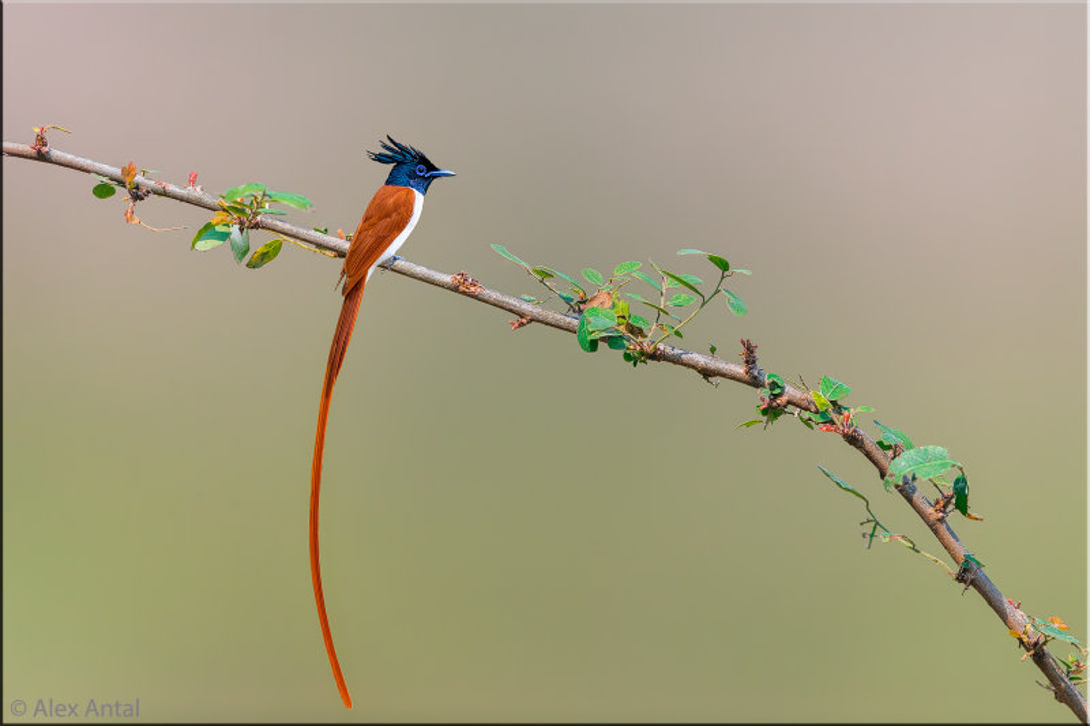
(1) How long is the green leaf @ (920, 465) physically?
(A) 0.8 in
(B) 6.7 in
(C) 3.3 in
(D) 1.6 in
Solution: (D)
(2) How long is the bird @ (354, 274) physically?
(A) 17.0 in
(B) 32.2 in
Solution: (A)
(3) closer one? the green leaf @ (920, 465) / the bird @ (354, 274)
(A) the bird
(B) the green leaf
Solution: (B)
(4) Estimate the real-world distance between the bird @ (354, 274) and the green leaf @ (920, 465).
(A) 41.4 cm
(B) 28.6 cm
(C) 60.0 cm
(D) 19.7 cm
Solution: (A)
